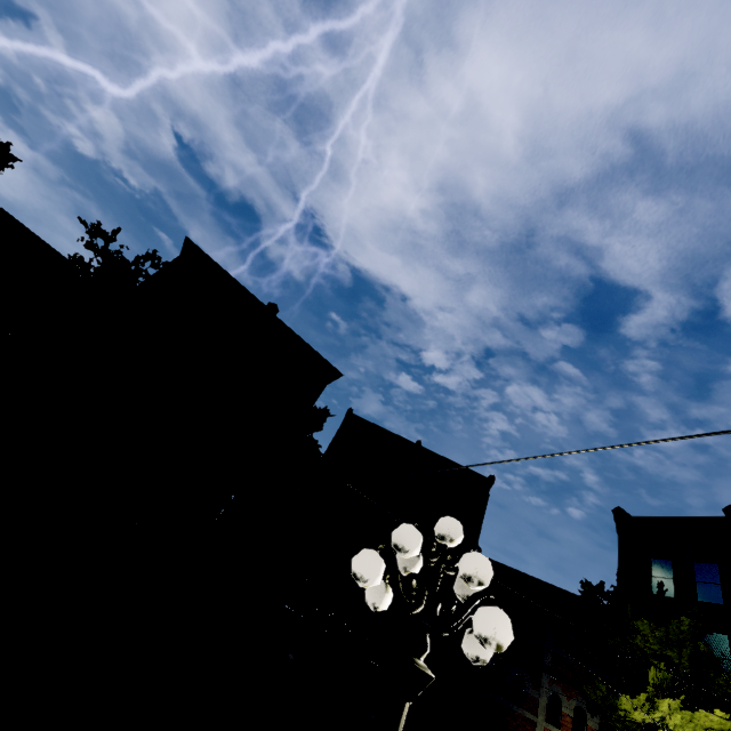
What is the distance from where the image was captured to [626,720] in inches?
469

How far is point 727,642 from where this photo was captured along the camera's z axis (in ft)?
50.8

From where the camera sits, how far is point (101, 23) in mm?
75125

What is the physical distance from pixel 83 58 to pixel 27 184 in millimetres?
28644

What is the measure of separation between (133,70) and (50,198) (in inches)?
1305

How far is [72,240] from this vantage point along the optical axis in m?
77.1

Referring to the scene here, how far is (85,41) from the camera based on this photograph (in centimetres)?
7456

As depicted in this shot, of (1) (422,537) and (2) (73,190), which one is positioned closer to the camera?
(1) (422,537)

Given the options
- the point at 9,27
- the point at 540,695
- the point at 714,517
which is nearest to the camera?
the point at 540,695

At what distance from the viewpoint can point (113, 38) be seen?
7662 cm

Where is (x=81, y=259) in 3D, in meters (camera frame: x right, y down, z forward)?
(-9.88, -3.68, 12.73)

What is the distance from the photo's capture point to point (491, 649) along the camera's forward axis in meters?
2.26

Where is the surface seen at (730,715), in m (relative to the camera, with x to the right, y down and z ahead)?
(12.29, 11.79, 12.30)

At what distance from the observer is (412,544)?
2.83 m

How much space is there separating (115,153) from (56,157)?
10.7 meters

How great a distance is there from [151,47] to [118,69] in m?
8.73

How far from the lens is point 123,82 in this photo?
78.8 m

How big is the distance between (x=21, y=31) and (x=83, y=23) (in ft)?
36.5

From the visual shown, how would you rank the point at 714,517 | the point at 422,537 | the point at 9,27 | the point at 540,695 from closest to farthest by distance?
the point at 422,537 → the point at 540,695 → the point at 714,517 → the point at 9,27

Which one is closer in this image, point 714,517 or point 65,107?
point 714,517

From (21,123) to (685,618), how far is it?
373ft

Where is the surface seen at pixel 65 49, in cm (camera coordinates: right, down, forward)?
(-6024, -6345, 7344)

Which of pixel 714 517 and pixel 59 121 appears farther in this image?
pixel 59 121
